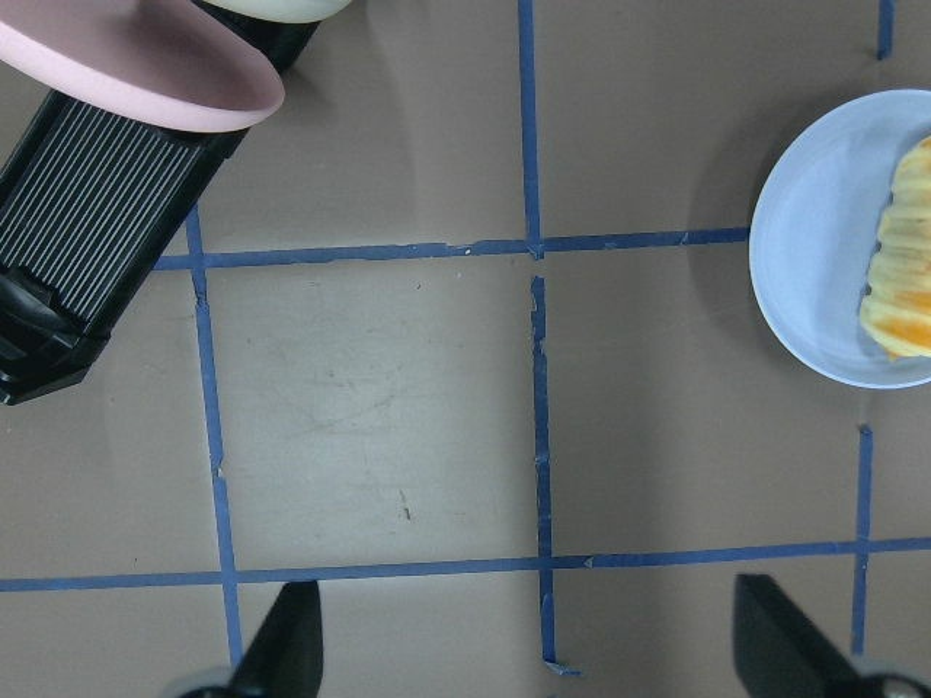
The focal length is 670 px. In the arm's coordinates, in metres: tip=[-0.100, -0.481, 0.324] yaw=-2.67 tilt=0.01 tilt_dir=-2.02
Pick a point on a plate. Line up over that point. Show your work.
Plate: pixel (822, 202)
Where the gripper would land: (485, 382)
Error right in the picture ≈ 0.240 m
Error up in the picture ≈ 0.122 m
Picture right, in the arm's axes = (cos(yaw), sin(yaw)) = (cos(-2.67), sin(-2.67)) = (-0.891, -0.454)
Picture up, in the arm's axes = (-sin(yaw), cos(yaw)) = (0.454, -0.891)
Move = error right × picture right + error up × picture up = 0.240 × (-0.891, -0.454) + 0.122 × (0.454, -0.891) = (-0.158, -0.218) m
Goal = tip + move = (-0.100, -0.481) + (-0.158, -0.218) = (-0.258, -0.699) m
Distance to move = √((-0.158)² + (-0.218)²) = 0.269 m
Lined up to begin with (within 0.02 m)? 0.269 ≥ 0.02, so no
